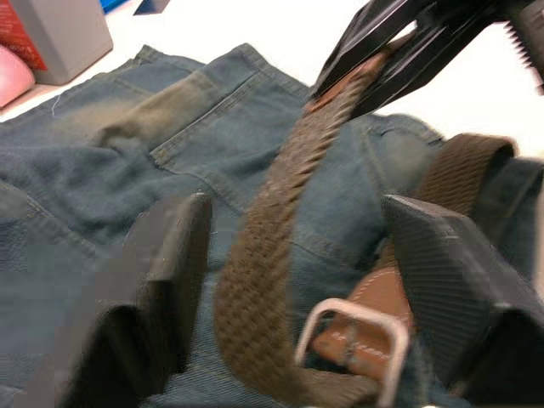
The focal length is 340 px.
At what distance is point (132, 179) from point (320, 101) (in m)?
0.18

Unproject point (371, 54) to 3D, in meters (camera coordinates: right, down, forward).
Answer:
(0.039, -0.057, 0.129)

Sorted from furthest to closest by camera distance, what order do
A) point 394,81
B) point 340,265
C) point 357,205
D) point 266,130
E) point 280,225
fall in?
point 266,130
point 357,205
point 340,265
point 394,81
point 280,225

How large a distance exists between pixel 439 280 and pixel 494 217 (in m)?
0.17

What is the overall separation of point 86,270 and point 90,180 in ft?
0.23

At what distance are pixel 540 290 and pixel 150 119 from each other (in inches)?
12.08

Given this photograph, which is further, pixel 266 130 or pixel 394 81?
pixel 266 130

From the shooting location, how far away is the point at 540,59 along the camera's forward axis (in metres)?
0.12

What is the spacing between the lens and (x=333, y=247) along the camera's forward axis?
0.21 m

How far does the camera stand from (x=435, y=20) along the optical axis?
130 millimetres

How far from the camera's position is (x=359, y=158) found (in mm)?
269

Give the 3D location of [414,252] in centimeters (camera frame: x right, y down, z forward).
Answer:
(3.4, 1.2, 8.0)

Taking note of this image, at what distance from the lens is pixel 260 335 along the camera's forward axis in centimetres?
8.6

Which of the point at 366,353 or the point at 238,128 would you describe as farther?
the point at 238,128

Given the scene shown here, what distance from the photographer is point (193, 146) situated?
290 millimetres

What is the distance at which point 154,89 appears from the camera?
0.38 m

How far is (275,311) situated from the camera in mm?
85
